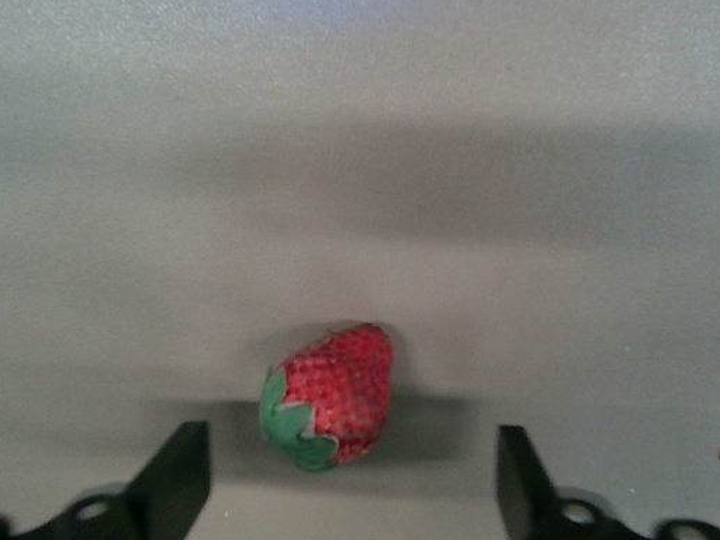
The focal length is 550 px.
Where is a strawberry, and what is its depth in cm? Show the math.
Pixel: (326, 395)
Edge pixels: (269, 439), (390, 368)
Apparent size = √((390 − 269)² + (439 − 368)²) = 140 px
Physical size ≈ 3.6 cm
Depth = focal length × physical size ÷ apparent size = 550 × 3.6 ÷ 140 = 14.1 cm
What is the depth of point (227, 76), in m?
0.13
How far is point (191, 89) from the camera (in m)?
0.14
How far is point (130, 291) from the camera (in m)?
0.15
